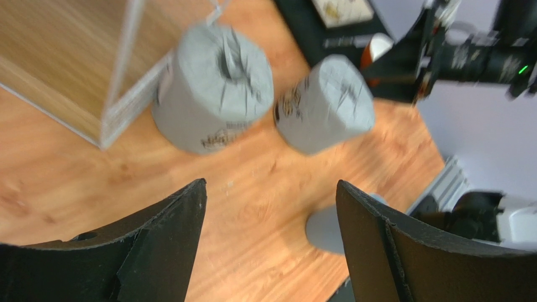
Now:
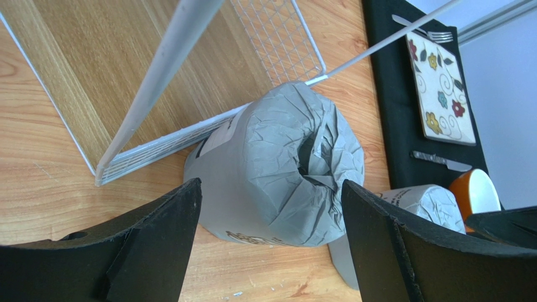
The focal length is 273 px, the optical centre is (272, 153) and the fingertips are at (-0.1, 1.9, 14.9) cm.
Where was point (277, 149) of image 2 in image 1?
[204, 70]
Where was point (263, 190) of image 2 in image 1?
[207, 97]
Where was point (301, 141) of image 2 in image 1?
[216, 58]
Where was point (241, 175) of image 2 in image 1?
[190, 95]
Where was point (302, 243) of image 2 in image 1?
[244, 117]
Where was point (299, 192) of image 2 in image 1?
[228, 89]
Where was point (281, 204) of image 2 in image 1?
[220, 100]
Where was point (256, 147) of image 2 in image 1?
[191, 74]
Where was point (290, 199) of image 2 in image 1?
[224, 95]
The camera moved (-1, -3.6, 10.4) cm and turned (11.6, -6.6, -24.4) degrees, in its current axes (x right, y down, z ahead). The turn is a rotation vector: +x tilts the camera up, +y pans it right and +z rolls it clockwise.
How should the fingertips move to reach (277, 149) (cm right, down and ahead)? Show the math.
In image 1: (204, 70)
Lens distortion: small
With the camera's turn undone = (204, 70) rotated by (-11.6, 6.6, 24.4) degrees = (265, 114)
Disparity in y = 114 - 149 = -35 px
Pixels from centre = 114 - 153 = -39 px
Depth = (focal length * move down - pixels from centre * move ahead) / disparity = (273 * (-3.6) - (-39) * 10.4) / (-35) = (-982.8 - (-405.6)) / (-35) = -577.2 / (-35) = 16.5 cm
Right of the camera = (x - centre x) * depth / focal length = (277 - 272) * 16.5 / 273 = 0.3 cm
Down from the camera = (y - centre y) * depth / focal length = (149 - 153) * 16.5 / 273 = -0.2 cm
From the fingertips = (right, down, depth) - fingertips = (0.3, -0.2, 16.5) - (-0.1, 1.9, 14.9) = (0.4, -2.1, 1.6) cm
Between the fingers? no
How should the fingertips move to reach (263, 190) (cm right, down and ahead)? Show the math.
In image 1: (207, 97)
Lens distortion: small
With the camera's turn undone = (207, 97) rotated by (-11.6, 6.6, 24.4) degrees = (256, 138)
Disparity in y = 138 - 190 = -52 px
Pixels from centre = 138 - 153 = -15 px
Depth = (focal length * move down - pixels from centre * move ahead) / disparity = (273 * (-3.6) - (-15) * 10.4) / (-52) = (-982.8 - (-156)) / (-52) = -826.8 / (-52) = 15.9 cm
Right of the camera = (x - centre x) * depth / focal length = (263 - 272) * 15.9 / 273 = -0.5 cm
Down from the camera = (y - centre y) * depth / focal length = (190 - 153) * 15.9 / 273 = 2.2 cm
From the fingertips = (right, down, depth) - fingertips = (-0.5, 2.2, 15.9) - (-0.1, 1.9, 14.9) = (-0.4, 0.3, 1.0) cm
Between the fingers? yes
